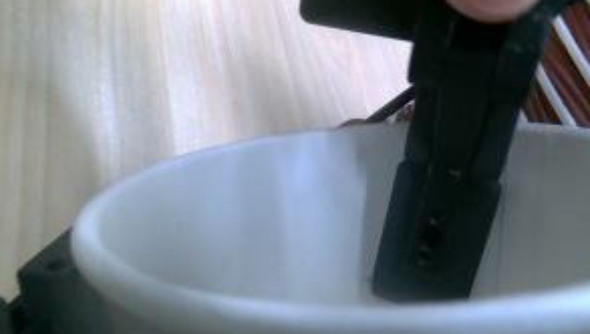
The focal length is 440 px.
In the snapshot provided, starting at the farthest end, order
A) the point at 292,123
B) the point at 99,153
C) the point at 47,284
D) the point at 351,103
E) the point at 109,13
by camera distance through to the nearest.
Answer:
the point at 351,103, the point at 292,123, the point at 109,13, the point at 99,153, the point at 47,284

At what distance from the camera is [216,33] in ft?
0.755

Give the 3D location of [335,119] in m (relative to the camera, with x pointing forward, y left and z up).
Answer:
(0.271, -0.025, 0.029)

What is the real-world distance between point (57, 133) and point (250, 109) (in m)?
0.093

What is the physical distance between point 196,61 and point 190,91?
0.066 ft

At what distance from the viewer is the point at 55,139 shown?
0.147 metres

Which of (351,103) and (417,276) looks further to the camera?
(351,103)

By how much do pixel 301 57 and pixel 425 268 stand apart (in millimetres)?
215

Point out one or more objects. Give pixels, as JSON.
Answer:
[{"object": "cup", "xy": [303, 190]}]

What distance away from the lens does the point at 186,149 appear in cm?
18.2

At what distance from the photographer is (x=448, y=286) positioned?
0.274ft

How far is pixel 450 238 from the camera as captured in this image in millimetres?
80

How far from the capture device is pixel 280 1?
0.292 m

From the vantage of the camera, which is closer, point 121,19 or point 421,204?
point 421,204

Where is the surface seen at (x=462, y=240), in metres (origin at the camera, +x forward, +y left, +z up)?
(0.079, -0.031, -0.014)

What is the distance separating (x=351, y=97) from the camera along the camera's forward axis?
0.299 metres

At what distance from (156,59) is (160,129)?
0.036 meters

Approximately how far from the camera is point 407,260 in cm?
8.5
